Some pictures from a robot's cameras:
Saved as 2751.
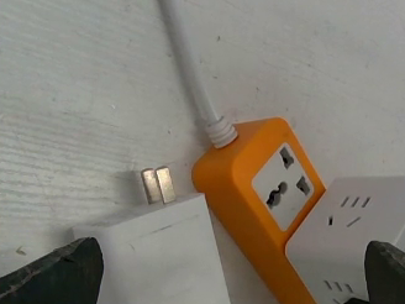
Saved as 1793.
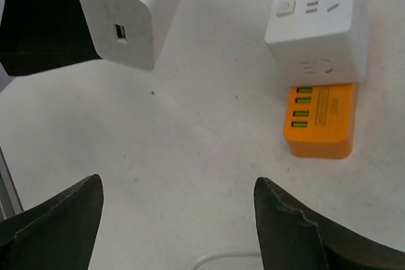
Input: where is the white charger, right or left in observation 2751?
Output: Right
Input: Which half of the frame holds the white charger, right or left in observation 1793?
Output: Left
